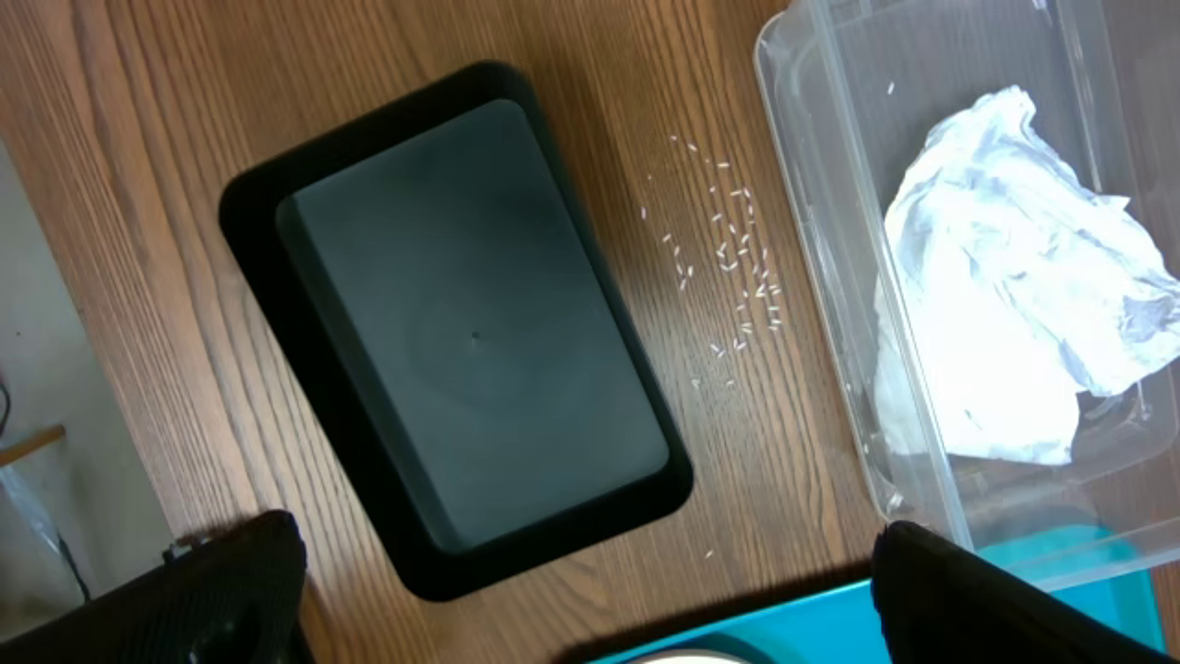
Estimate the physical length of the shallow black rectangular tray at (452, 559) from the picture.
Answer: About 28.9 cm
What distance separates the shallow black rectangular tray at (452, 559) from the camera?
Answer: About 39.2 cm
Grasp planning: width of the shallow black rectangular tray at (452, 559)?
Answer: About 19.3 cm
